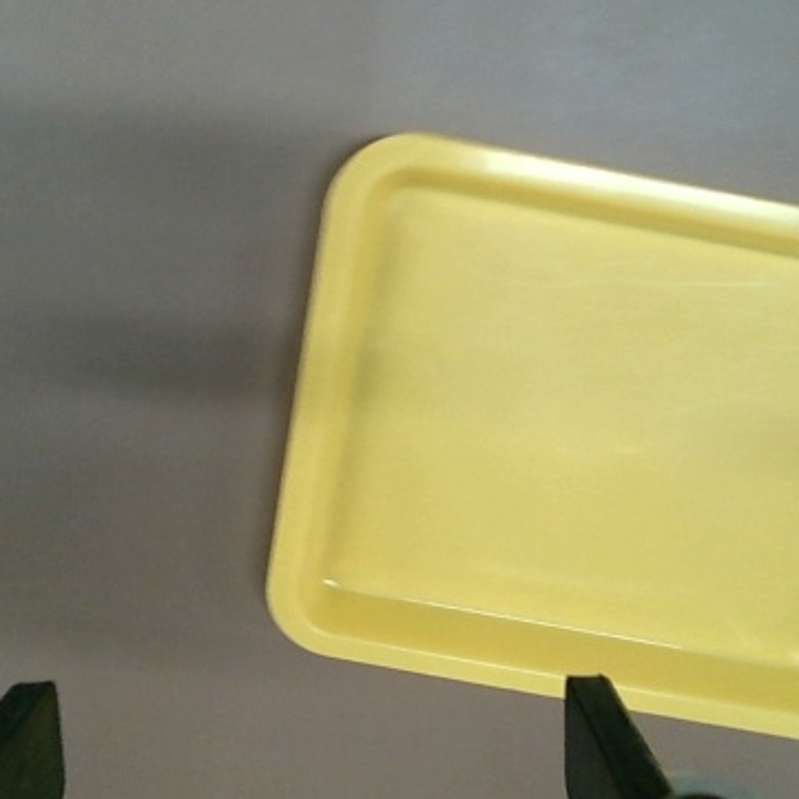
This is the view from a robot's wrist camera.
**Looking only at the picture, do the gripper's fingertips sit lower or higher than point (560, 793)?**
higher

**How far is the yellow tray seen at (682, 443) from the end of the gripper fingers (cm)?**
31.4

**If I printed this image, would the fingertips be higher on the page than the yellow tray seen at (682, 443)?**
no

